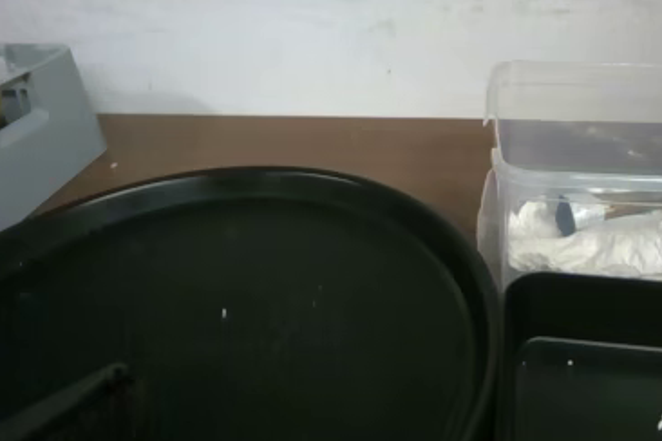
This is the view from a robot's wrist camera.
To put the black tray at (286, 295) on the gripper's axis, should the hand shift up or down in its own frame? down
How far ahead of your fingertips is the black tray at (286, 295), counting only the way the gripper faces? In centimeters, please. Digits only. 23.5
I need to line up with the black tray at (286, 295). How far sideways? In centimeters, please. 8.6 left
